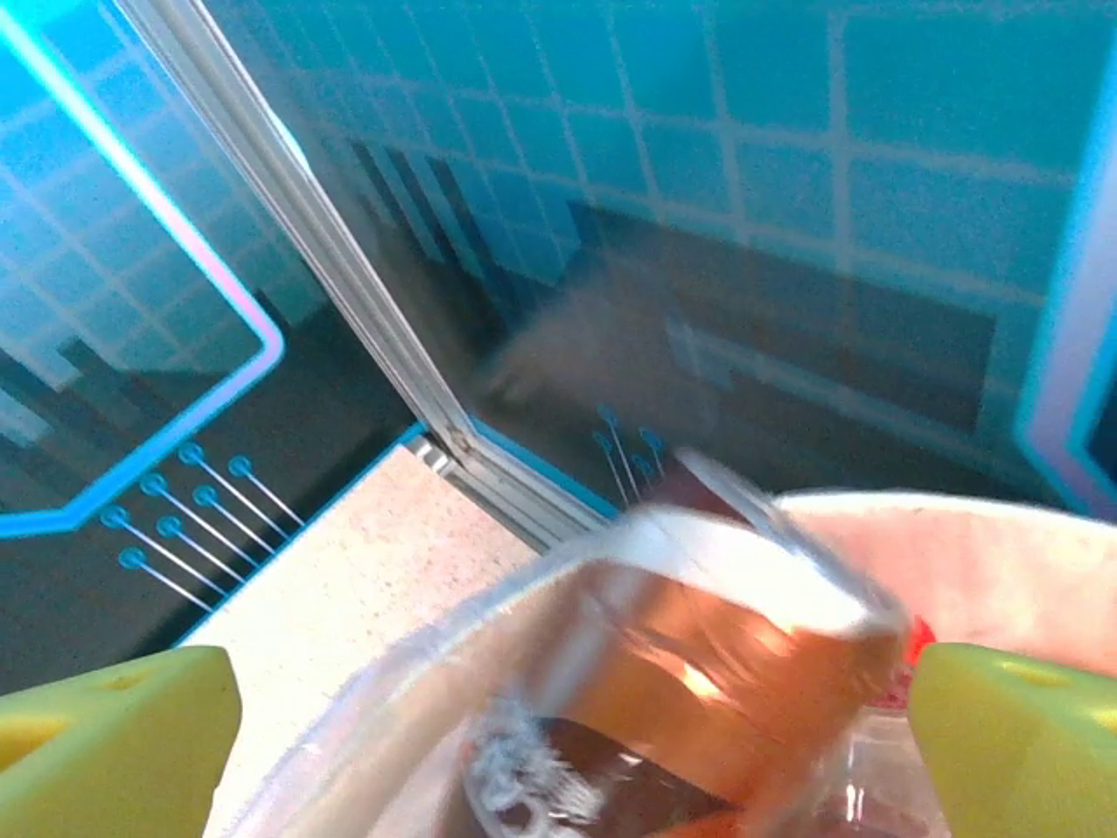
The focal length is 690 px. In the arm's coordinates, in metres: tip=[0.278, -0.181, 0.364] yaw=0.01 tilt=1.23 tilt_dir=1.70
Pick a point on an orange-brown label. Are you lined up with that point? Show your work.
Orange-brown label: pixel (733, 671)
Where the gripper would land if it went straight down: (643, 770)
Gap right in the image ≈ 0.019 m
Gap up in the image ≈ 0.013 m
Image right, in the arm's axes = (cos(yaw), sin(yaw)) = (cos(0.01), sin(0.01)) = (1.000, 0.010)
Image up, in the arm's axes = (-sin(yaw), cos(yaw)) = (-0.010, 1.000)
Move = gap right * image right + gap up * image up = 0.019 * (1.000, 0.010) + 0.013 * (-0.010, 1.000) = (0.019, 0.013) m
Target = tip + move = (0.278, -0.181) + (0.019, 0.013) = (0.297, -0.168) m
Distance to move = sqrt(0.019^2 + 0.013^2) = 0.023 m
Lined up (within 0.02 m)? 0.023 >= 0.02, so no
